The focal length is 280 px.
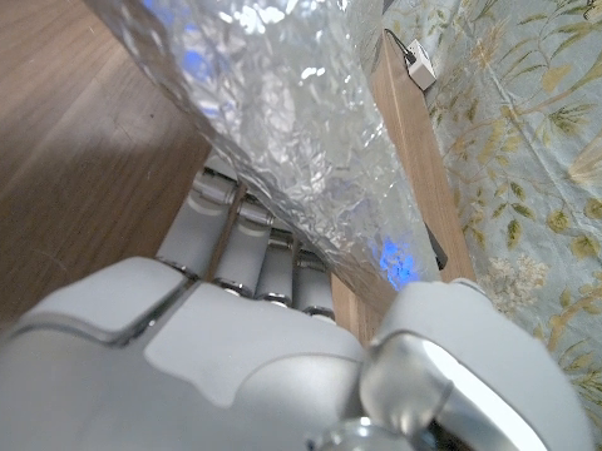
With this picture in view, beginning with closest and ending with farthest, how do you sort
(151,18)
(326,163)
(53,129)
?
(151,18) → (326,163) → (53,129)

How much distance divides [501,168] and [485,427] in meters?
0.626

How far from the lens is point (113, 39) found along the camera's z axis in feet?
0.826

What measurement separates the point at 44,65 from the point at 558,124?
67.3 cm

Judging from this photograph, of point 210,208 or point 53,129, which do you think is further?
point 53,129

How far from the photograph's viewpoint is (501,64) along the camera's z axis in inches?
23.57

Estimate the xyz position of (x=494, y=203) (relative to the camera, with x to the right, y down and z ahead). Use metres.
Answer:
(0.368, -0.038, 0.537)

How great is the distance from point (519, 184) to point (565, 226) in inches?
3.92

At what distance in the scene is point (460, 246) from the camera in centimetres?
55.2

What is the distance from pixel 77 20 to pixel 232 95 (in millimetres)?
277

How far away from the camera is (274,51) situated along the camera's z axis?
6.3 centimetres

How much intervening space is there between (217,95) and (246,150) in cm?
1.3

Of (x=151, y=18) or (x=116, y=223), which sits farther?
(x=116, y=223)

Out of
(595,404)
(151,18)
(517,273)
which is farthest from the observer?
(517,273)

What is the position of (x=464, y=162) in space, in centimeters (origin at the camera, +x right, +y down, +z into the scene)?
(36.0, -12.8, 62.5)

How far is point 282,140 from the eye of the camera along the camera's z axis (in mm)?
72

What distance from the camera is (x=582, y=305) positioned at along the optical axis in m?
0.394

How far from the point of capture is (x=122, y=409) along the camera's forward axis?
0.047 metres

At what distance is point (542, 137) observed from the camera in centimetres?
49.2

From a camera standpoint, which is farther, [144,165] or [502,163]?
[502,163]

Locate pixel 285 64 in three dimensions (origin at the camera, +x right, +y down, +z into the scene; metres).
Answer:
(-0.004, -0.034, 0.065)

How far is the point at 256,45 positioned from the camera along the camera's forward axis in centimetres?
6.2

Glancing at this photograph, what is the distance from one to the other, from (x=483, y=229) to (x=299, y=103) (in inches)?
23.38
